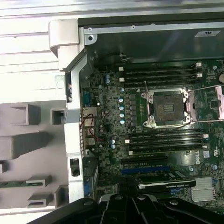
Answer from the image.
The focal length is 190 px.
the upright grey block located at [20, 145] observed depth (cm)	24.9
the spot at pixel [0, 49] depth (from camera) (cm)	38.2
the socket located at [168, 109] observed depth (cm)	35.5
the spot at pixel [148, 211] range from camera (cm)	9.6
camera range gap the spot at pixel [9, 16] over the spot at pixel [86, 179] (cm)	14.5
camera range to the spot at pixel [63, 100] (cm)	37.1
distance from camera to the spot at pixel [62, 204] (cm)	34.3
